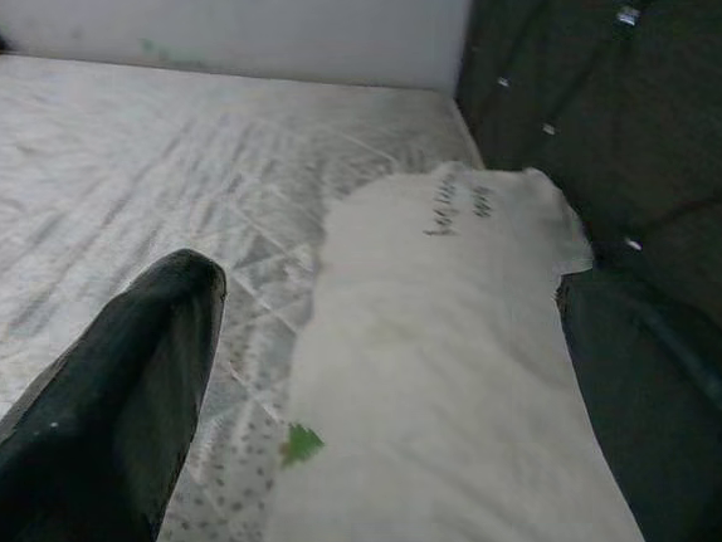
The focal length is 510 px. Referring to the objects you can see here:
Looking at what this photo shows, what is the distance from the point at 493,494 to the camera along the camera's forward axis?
12.75 inches

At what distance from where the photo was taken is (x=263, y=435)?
1.704ft

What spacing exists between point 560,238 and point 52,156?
88.7 cm

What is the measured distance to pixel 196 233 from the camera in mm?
778

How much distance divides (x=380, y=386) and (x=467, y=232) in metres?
0.204

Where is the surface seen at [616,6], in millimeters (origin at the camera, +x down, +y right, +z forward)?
(-297, 287, 572)

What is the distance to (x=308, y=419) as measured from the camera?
1.356ft

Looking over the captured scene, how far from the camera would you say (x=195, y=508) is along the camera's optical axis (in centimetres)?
45.1

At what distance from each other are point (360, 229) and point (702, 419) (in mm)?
539

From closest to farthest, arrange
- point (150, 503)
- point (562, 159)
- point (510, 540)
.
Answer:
1. point (150, 503)
2. point (510, 540)
3. point (562, 159)

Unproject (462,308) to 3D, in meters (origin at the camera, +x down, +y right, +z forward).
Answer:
(0.032, 0.085, 0.436)

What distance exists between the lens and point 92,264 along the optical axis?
69.8 centimetres

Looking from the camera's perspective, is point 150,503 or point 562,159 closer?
point 150,503

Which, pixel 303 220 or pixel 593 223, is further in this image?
pixel 303 220

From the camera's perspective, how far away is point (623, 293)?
0.085m

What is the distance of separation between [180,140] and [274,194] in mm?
291

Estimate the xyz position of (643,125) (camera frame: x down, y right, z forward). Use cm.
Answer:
(-14.5, 28.0, 50.9)

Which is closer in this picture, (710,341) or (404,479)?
(710,341)

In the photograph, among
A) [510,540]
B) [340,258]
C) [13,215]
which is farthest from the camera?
[13,215]

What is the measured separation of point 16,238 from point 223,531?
549mm

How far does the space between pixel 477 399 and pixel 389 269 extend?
171mm

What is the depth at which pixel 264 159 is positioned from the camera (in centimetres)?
99.3

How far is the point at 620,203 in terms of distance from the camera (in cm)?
54.2
